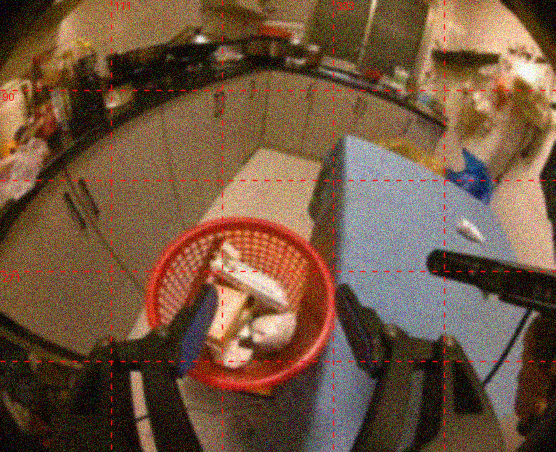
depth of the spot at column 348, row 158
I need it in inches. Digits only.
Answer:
17.7
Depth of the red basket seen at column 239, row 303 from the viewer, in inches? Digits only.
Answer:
9.6
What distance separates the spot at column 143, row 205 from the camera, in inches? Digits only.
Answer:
26.0
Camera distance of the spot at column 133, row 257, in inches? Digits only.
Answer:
26.7
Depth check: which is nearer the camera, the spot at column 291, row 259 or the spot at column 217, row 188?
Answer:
spot at column 291, row 259
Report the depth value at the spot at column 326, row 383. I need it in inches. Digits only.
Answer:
6.5
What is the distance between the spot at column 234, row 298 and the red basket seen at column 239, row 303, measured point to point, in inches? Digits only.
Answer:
0.4
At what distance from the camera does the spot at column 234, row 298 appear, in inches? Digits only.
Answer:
9.8
